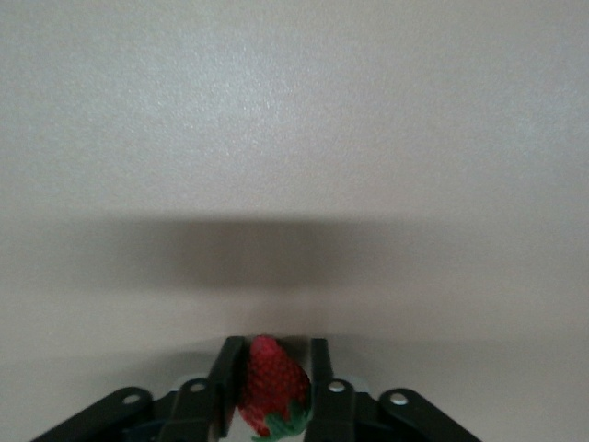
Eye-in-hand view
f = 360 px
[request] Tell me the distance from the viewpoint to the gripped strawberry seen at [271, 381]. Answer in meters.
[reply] ~0.134 meters.
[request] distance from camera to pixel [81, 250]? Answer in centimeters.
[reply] ~13.6 centimeters.
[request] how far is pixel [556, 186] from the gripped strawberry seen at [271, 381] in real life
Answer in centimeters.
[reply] ~15.0 centimeters.
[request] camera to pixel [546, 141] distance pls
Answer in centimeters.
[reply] ~15.6 centimeters.
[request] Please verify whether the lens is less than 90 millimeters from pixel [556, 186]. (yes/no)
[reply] No.
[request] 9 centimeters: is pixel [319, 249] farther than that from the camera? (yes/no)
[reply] Yes.
